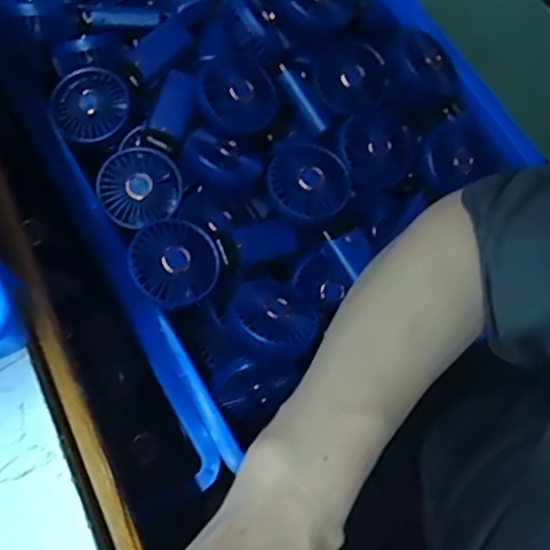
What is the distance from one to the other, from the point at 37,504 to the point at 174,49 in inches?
20.67

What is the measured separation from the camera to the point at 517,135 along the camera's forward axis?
27.80 inches

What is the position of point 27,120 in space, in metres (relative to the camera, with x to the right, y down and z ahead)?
(-0.279, -0.175, 0.705)

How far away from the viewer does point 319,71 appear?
70.7 cm

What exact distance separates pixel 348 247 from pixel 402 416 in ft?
1.120

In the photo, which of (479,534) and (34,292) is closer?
(479,534)

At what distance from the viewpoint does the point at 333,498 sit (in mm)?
274

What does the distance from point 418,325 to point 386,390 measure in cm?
4.0

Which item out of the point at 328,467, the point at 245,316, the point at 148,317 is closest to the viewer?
the point at 328,467

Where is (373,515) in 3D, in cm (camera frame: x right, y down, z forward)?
(8.7, 21.3, 53.3)

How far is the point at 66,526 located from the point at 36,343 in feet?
0.422

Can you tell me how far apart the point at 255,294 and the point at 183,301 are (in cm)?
7.1

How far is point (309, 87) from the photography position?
2.286 feet

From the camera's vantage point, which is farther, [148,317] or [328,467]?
[148,317]

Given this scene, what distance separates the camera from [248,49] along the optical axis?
2.186ft

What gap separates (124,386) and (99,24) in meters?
0.430

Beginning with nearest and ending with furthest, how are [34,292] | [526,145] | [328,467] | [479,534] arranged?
1. [328,467]
2. [479,534]
3. [34,292]
4. [526,145]

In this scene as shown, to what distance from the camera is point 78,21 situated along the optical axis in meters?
0.742

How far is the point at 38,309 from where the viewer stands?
1.493ft

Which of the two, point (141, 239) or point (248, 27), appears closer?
point (141, 239)

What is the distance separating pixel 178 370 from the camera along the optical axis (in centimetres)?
61.0

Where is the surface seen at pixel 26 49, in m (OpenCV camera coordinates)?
(-0.298, -0.272, 0.755)

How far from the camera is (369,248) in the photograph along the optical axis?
0.626m
